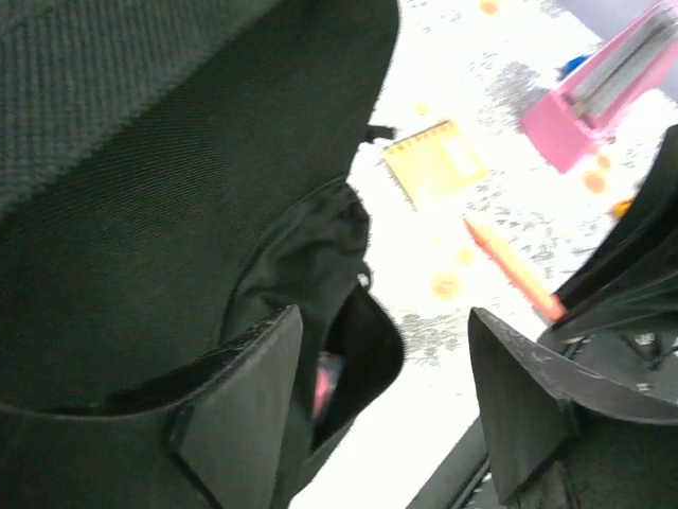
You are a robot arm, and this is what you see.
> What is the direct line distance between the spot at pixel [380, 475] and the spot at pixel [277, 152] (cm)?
30.8
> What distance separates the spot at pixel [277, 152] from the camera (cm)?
21.4
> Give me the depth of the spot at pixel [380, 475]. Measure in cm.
39.5
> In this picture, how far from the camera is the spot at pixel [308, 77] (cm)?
19.3
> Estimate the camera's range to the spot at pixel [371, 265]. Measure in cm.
46.9
